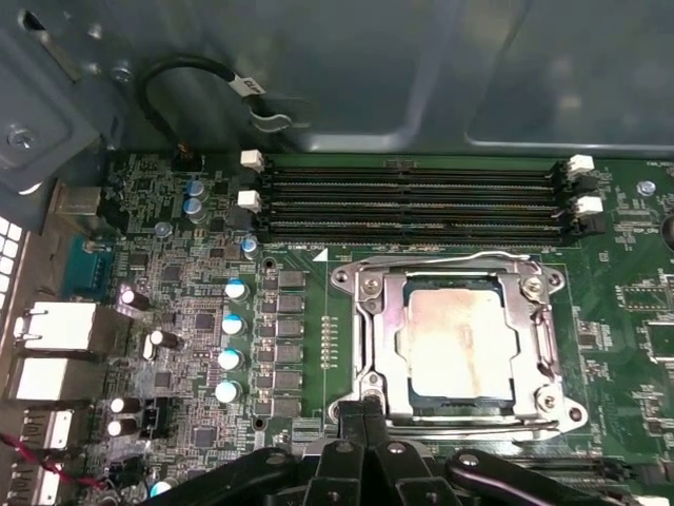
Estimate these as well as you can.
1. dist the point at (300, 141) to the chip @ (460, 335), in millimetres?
~115 mm
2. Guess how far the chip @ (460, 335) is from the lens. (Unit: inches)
~6.6 in
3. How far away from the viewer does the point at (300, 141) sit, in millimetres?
~201 mm
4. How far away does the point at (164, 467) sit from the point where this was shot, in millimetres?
~160 mm
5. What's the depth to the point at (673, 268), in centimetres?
~18.7 cm
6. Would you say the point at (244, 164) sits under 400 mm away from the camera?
yes
